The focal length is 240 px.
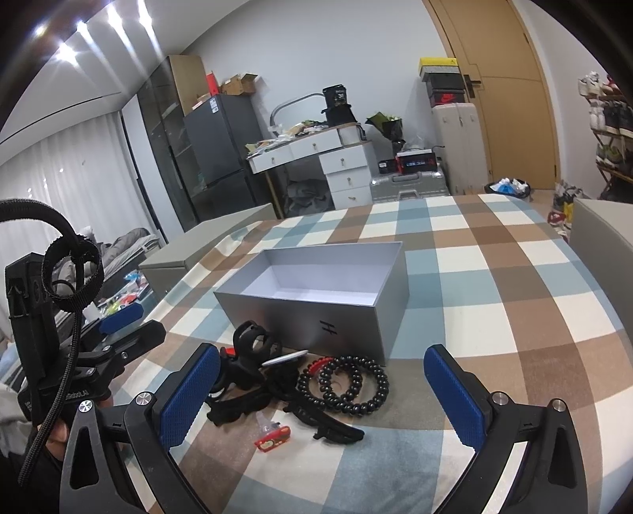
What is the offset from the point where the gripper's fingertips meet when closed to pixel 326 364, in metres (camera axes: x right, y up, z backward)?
(0.001, -0.032, -0.049)

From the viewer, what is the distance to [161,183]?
232.6 cm

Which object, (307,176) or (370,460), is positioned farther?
(307,176)

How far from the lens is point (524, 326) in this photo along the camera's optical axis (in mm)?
159

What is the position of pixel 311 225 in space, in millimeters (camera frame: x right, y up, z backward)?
(-27, 116, -564)

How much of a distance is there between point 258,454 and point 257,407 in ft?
0.14

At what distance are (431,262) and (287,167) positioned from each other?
7.309ft

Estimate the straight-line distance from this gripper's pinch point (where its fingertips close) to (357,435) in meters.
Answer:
0.07

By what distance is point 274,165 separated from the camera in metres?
1.79

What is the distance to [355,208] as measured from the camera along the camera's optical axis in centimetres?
58.1

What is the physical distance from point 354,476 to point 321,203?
2.05 meters

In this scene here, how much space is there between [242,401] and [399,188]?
1.42m

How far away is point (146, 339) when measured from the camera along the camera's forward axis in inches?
5.28

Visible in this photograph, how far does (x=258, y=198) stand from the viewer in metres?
2.05

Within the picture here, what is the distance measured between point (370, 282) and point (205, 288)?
0.33 m

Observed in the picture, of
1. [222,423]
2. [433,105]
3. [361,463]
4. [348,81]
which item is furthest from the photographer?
[348,81]

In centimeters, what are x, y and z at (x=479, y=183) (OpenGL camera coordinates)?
(100.8, 59.4, -126.5)

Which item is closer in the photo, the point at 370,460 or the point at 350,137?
the point at 370,460

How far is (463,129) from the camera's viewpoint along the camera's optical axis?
3.708 feet

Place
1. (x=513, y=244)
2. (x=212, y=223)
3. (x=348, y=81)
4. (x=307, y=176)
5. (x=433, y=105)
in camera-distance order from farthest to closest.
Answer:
(x=307, y=176) > (x=348, y=81) > (x=433, y=105) > (x=212, y=223) > (x=513, y=244)

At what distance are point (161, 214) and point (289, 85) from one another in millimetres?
2201

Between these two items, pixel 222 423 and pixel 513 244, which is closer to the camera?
pixel 222 423

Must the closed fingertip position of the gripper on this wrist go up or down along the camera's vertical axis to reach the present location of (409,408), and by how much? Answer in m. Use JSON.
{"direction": "down", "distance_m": 0.057}

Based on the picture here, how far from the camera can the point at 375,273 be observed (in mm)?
252

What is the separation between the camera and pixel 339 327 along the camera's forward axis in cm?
18.0

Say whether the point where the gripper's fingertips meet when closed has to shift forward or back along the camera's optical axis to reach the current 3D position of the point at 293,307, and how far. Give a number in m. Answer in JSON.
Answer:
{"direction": "forward", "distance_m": 0.062}

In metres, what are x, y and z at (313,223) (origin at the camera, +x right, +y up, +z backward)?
(-0.025, 0.124, -0.576)
